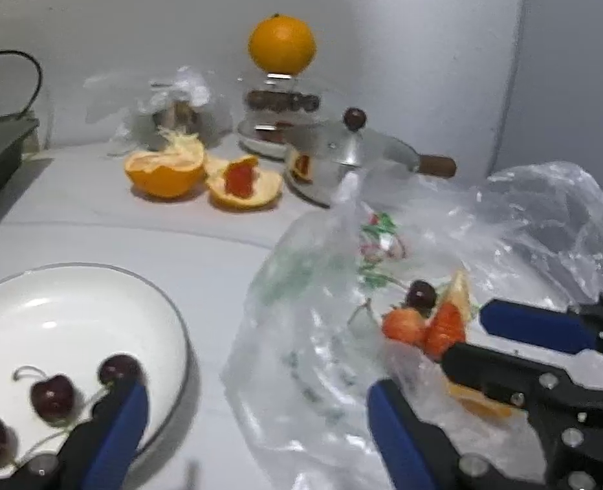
Question: distance camera point x=22, y=144
Use cm. Leave out the unit.
Answer: 44.5

Question: What's the extra depth of point x=35, y=10 beyond point x=527, y=248 in cm? Leave out the unit.
Answer: 11.3

Question: What distance separates point x=92, y=112 from the camera in cm? Leave out the unit.
Answer: 58.7

Question: Point x=22, y=144 from point x=455, y=110, distance in cm? Leave out the unit.
Answer: 83.1

Question: I'm wondering how far point x=35, y=10 is from point x=225, y=166. Use cm. Leave out the unit.
Answer: 44.1

